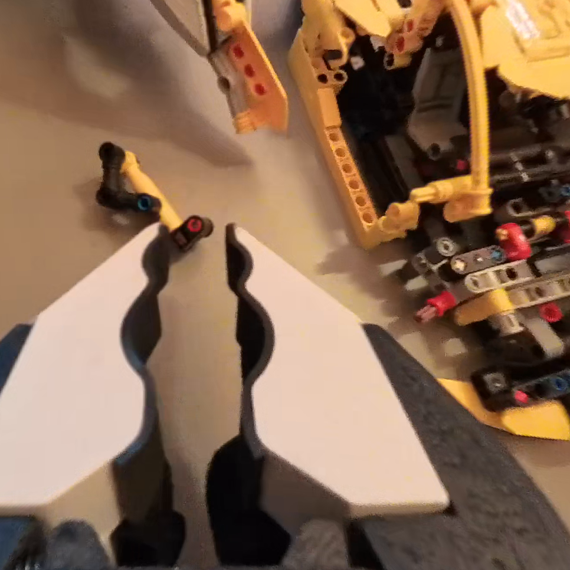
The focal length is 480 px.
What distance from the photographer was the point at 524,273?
191 millimetres

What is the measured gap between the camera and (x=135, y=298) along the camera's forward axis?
9.7cm

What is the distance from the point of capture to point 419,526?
0.215ft

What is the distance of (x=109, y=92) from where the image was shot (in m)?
0.195

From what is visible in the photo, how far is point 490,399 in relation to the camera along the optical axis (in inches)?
7.29

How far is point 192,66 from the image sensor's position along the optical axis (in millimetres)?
212

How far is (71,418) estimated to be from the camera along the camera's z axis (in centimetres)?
7.0
